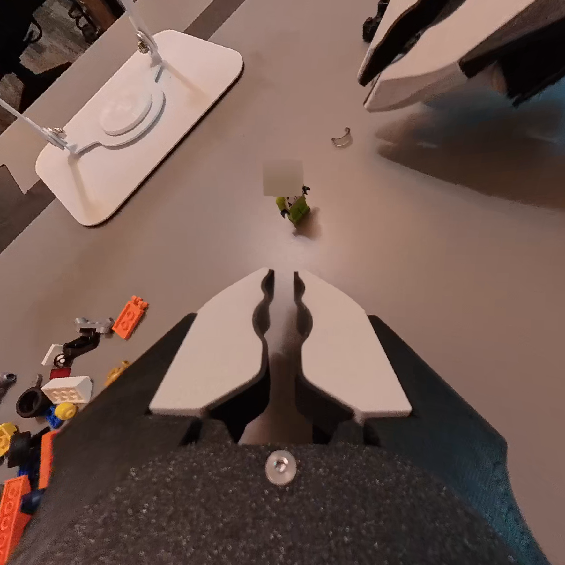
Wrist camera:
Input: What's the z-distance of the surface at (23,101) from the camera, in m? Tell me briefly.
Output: The range from the camera to the surface at (23,101) is 1.629 m.
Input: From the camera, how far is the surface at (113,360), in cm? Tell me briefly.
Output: From where the picture was taken, the surface at (113,360) is about 18.9 cm away.
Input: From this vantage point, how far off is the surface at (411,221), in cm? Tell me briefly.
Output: The depth of the surface at (411,221) is 16.0 cm.
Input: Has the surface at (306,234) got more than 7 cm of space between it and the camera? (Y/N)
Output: Y
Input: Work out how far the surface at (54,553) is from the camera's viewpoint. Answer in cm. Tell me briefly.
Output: The camera sees the surface at (54,553) at a depth of 3.8 cm.
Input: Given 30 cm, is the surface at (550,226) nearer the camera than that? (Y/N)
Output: Y
